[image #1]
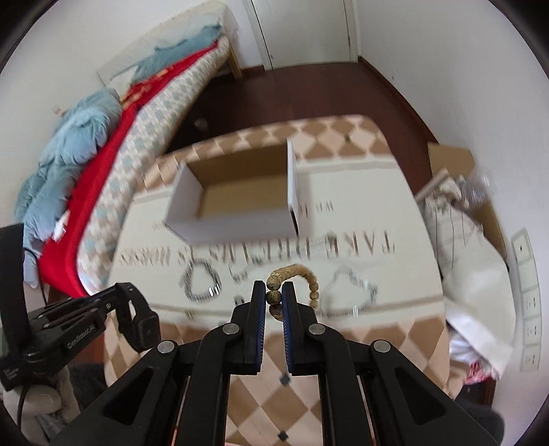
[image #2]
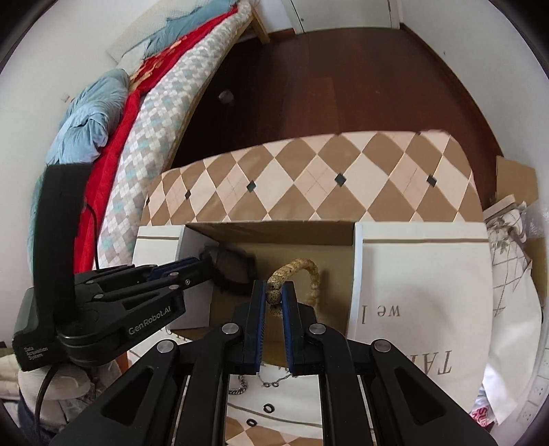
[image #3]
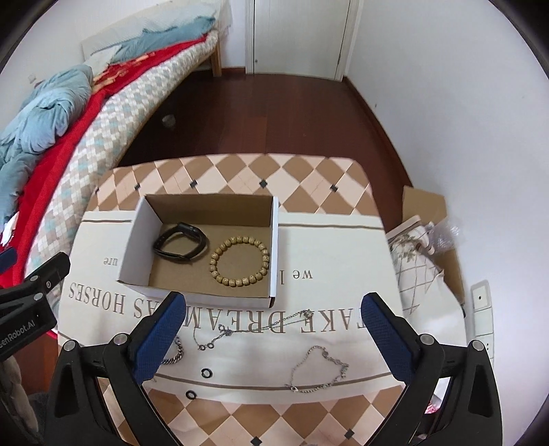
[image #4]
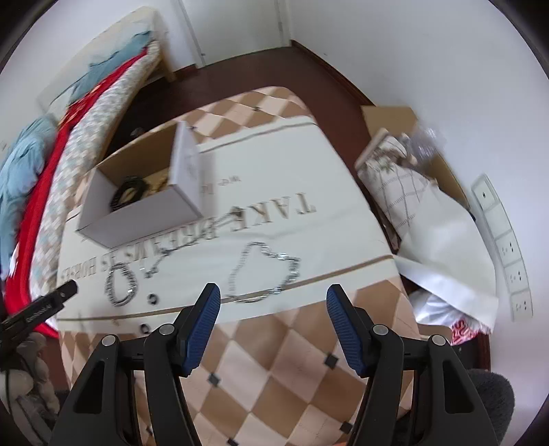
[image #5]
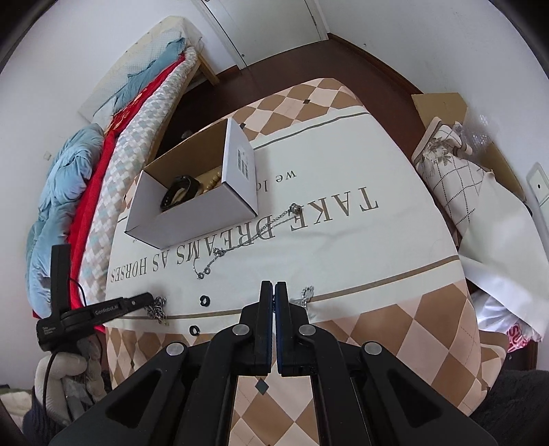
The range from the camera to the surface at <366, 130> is 9 inches.
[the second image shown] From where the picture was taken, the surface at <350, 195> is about 9 inches away.
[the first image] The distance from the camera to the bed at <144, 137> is 22 inches.
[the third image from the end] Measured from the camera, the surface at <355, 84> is 54 inches away.
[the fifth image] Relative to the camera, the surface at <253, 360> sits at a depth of 3 inches.
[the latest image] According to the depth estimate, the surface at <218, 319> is 8 inches from the camera.
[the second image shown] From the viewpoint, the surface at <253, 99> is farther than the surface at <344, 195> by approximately 31 inches.
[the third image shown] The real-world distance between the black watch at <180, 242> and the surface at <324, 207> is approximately 9 inches.
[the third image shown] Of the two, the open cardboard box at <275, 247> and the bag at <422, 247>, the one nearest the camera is the open cardboard box.
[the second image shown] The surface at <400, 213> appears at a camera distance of 8 inches.
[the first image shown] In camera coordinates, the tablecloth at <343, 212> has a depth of 11 inches.
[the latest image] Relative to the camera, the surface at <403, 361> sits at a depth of 5 inches.
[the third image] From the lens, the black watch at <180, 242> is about 11 inches away.
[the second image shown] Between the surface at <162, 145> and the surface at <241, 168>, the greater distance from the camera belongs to the surface at <162, 145>.
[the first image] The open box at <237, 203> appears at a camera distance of 13 inches.
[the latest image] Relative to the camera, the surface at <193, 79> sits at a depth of 63 inches.
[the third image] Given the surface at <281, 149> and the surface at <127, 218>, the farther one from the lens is the surface at <281, 149>.
